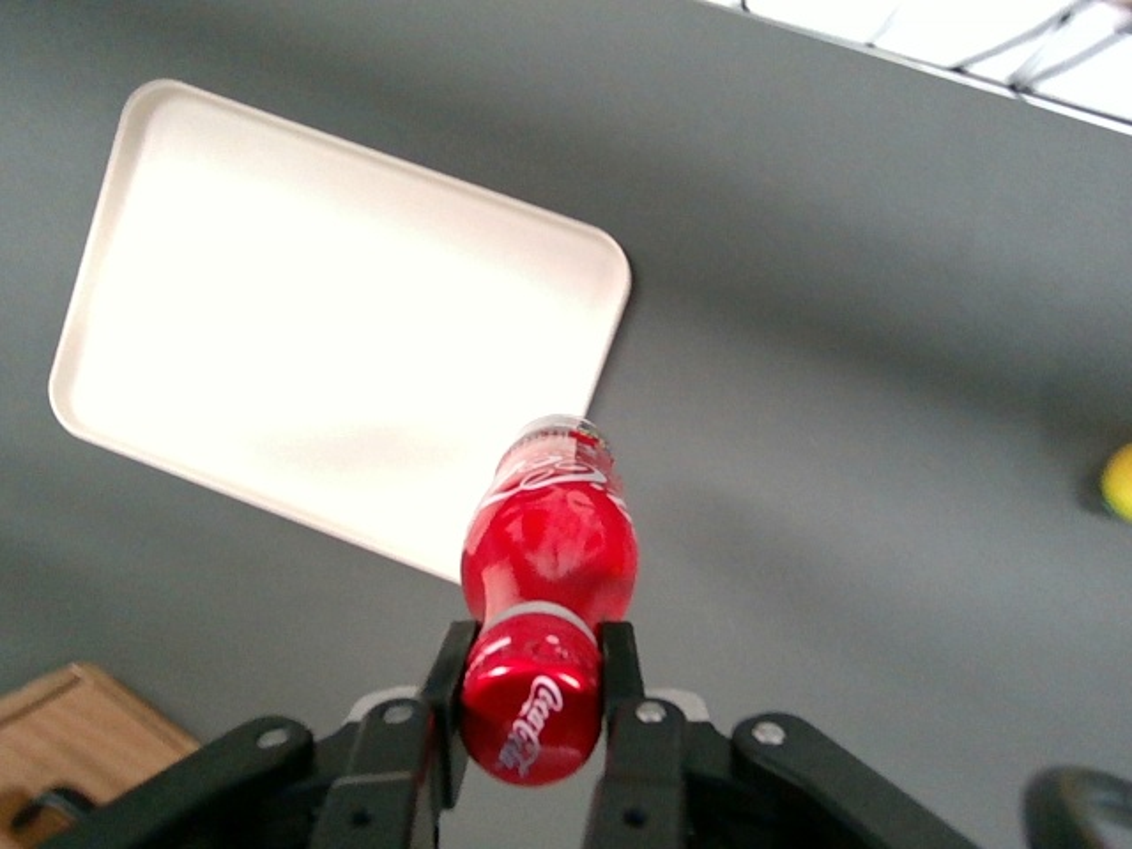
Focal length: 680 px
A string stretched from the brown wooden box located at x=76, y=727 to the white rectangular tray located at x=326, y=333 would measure 12.8 inches.
